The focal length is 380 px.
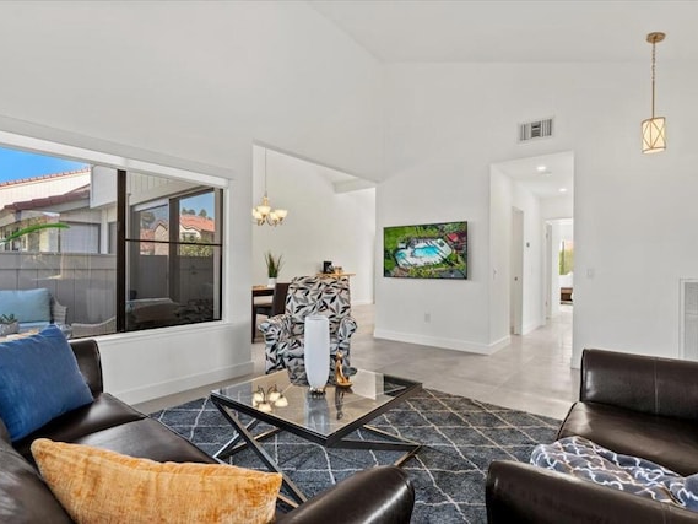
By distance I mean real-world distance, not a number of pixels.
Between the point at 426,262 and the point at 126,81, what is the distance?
4059 mm

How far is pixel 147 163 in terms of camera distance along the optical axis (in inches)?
131

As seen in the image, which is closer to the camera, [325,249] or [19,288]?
[19,288]

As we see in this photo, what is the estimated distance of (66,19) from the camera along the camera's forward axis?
2.81 metres

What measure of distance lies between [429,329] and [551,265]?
4.10 m

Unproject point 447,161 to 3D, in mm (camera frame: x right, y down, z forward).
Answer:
(1391, -1423, 5413)

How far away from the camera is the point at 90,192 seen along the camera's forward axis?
10.5 feet

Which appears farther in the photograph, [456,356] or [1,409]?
[456,356]

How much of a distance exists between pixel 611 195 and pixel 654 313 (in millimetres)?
1310

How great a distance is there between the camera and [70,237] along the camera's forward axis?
3.14m

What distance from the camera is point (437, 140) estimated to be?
5.49 meters

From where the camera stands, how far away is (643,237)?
396 centimetres

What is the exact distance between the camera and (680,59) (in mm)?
3668

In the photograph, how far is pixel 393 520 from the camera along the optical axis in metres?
0.89

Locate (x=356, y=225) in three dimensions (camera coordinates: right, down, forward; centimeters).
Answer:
(21, -101, 1054)

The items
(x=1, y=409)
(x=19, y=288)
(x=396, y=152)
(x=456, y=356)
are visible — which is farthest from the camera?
(x=396, y=152)

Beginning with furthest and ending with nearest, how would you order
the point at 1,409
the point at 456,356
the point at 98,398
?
1. the point at 456,356
2. the point at 98,398
3. the point at 1,409

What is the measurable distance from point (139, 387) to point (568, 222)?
11.8 metres

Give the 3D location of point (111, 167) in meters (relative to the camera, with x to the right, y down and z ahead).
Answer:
(-1.94, -0.77, 3.18)

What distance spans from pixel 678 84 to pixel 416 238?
10.8ft

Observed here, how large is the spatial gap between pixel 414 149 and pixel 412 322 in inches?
102

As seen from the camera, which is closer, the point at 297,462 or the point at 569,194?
the point at 297,462

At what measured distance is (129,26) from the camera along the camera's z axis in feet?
10.3
